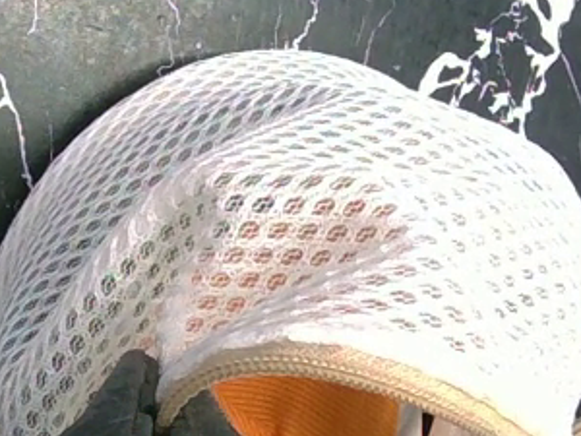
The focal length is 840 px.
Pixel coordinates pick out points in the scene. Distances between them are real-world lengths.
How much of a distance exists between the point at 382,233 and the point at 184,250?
3.3cm

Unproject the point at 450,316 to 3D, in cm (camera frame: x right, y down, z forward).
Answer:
(2.2, 1.4, 12.0)

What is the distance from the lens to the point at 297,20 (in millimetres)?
251

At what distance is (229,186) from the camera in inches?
5.46

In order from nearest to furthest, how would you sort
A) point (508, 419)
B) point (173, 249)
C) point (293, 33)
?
point (508, 419)
point (173, 249)
point (293, 33)

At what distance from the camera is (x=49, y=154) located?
0.217 metres

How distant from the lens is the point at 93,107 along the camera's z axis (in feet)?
0.725

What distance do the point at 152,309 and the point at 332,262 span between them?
3.3cm

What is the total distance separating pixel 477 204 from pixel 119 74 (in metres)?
0.123

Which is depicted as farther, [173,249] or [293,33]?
[293,33]

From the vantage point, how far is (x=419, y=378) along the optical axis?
113 millimetres

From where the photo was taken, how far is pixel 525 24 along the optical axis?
30.0 cm

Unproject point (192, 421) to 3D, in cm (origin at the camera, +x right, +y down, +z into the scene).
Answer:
(-1.3, 2.7, 10.9)

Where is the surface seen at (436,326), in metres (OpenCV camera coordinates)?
(0.020, 0.015, 0.118)

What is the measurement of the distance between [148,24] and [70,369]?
11.1cm

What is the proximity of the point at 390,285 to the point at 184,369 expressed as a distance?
31mm

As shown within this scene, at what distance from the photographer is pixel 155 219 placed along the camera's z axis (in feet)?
0.488

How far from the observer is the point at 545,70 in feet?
1.014

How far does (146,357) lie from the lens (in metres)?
0.135

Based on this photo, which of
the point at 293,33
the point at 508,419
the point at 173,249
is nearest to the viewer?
the point at 508,419

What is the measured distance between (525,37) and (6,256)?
195mm
